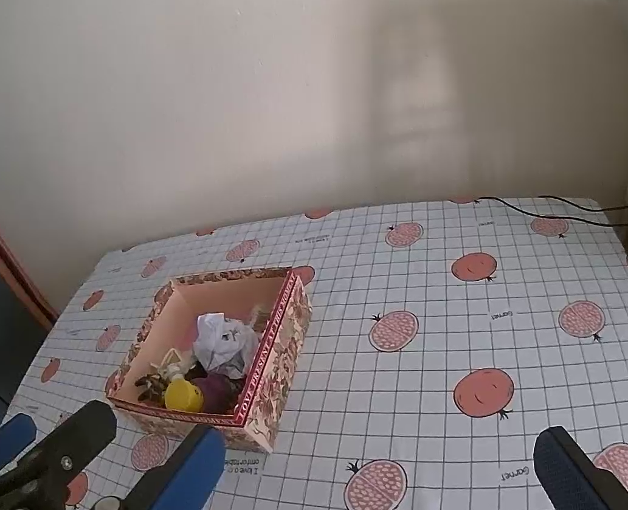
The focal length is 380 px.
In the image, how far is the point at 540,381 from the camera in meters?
0.349

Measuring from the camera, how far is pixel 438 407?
1.214 feet

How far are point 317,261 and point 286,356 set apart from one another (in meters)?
0.226

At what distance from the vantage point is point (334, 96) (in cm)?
67.5

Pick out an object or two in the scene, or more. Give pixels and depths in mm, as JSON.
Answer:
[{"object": "table", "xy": [430, 266], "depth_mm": 555}]

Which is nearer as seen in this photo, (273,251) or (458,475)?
(458,475)

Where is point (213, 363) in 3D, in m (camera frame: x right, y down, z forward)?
(-0.133, 0.134, 0.456)

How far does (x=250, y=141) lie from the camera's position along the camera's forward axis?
777 mm

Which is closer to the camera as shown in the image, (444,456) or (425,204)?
(444,456)

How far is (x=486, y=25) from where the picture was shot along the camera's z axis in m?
0.506

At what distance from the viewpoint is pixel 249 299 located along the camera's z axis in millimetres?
564

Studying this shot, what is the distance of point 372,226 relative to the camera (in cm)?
68.4

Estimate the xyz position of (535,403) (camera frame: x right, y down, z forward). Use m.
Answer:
(0.241, 0.158, 0.331)

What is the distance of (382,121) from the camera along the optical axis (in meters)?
0.680

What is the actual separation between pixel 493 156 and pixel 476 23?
268mm

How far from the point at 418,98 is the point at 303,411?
564 mm

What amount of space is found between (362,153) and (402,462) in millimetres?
580

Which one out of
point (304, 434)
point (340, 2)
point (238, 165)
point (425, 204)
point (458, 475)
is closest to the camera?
point (458, 475)
